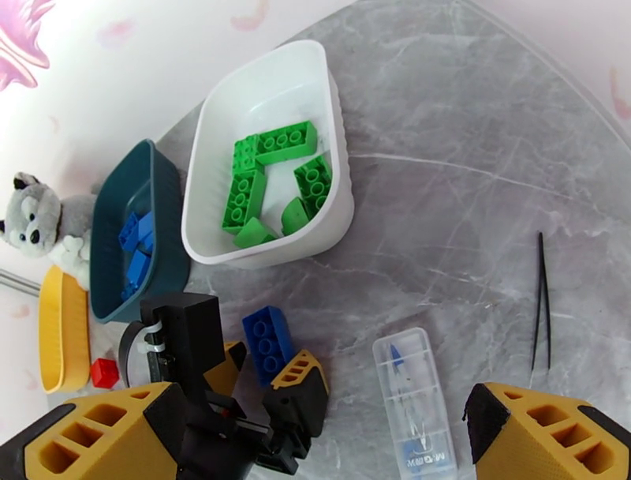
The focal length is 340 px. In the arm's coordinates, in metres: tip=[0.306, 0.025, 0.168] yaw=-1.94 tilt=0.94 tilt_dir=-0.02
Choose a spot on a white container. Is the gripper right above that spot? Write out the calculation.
White container: pixel (406, 369)
Where the gripper would land: (415, 381)
Gap right in the image ≈ -0.006 m
Gap up in the image ≈ 0.010 m
Image right, in the arm's axes = (cos(yaw), sin(yaw)) = (cos(-1.94), sin(-1.94)) = (-0.361, -0.933)
Image up, in the arm's axes = (-sin(yaw), cos(yaw)) = (0.933, -0.361)
Move = gap right · image right + gap up · image up = -0.006 · (-0.361, -0.933) + 0.010 · (0.933, -0.361) = (0.011, 0.002) m
Goal = tip + move = (0.306, 0.025) + (0.011, 0.002) = (0.317, 0.027) m
Distance to move = √(0.011² + 0.002²) = 0.011 m
Lined up (within 0.02 m)? 0.011 < 0.02, so yes
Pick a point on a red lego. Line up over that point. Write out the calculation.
Red lego: pixel (103, 372)
Where the gripper would land: (415, 381)
Gap right in the image ≈ -0.403 m
Gap up in the image ≈ -0.021 m, after correcting for the viewing angle (in raw pixels, the point is above the landing spot)
Image right, in the arm's axes = (cos(yaw), sin(yaw)) = (cos(-1.94), sin(-1.94)) = (-0.361, -0.933)
Image up, in the arm's axes = (-sin(yaw), cos(yaw)) = (0.933, -0.361)
Move = gap right · image right + gap up · image up = -0.403 · (-0.361, -0.933) + (-0.021) · (0.933, -0.361) = (0.126, 0.384) m
Goal = tip + move = (0.306, 0.025) + (0.126, 0.384) = (0.432, 0.409) m
Distance to move = √(0.126² + 0.384²) = 0.404 m
Already lined up (within 0.02 m)? 0.404 ≥ 0.02, so no
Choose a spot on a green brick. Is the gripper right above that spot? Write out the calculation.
Green brick: pixel (246, 193)
Where the gripper would land: (415, 381)
Gap right in the image ≈ -0.155 m
Gap up in the image ≈ 0.184 m
Image right, in the arm's axes = (cos(yaw), sin(yaw)) = (cos(-1.94), sin(-1.94)) = (-0.361, -0.933)
Image up, in the arm's axes = (-sin(yaw), cos(yaw)) = (0.933, -0.361)
Move = gap right · image right + gap up · image up = -0.155 · (-0.361, -0.933) + 0.184 · (0.933, -0.361) = (0.228, 0.078) m
Goal = tip + move = (0.306, 0.025) + (0.228, 0.078) = (0.534, 0.103) m
Distance to move = √(0.228² + 0.078²) = 0.241 m
Lined up (within 0.02 m)? 0.241 ≥ 0.02, so no
